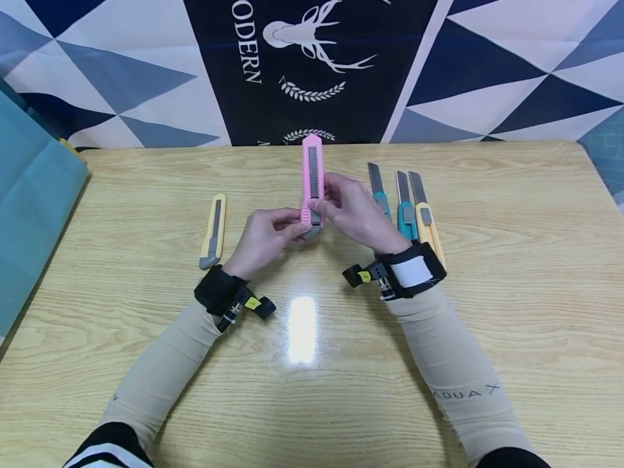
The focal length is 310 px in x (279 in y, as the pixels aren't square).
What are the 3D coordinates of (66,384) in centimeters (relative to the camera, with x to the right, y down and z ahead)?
(-34.8, 23.7, 40.0)

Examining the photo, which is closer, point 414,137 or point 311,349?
point 311,349

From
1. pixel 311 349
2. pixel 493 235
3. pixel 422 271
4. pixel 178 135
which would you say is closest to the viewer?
pixel 422 271

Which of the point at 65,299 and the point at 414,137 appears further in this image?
the point at 414,137

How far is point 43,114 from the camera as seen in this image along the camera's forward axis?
0.507 meters

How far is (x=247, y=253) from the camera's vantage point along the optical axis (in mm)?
393

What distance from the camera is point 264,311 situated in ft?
1.359

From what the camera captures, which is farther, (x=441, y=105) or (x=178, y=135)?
(x=178, y=135)

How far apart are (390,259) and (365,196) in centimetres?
8.7

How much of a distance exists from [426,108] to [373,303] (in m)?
0.367

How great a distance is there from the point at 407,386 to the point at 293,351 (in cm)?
15.7

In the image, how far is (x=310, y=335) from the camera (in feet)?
1.474

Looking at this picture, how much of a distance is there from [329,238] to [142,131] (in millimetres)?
431

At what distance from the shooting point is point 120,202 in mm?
553

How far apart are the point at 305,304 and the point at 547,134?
56.6cm

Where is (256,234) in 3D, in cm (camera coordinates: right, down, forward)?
(-7.3, 0.1, 40.1)

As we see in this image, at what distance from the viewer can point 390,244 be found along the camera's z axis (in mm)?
364

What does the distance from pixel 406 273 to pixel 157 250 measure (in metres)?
0.401

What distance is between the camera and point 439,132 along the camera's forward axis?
60.2cm

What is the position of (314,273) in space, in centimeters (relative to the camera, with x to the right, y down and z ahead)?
(0.3, 7.1, 49.9)

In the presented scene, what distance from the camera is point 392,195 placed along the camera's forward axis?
1.849 ft

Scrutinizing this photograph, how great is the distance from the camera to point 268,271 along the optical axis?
503 mm

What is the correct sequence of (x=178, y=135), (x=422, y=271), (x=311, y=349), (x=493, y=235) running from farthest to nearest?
(x=178, y=135)
(x=493, y=235)
(x=311, y=349)
(x=422, y=271)
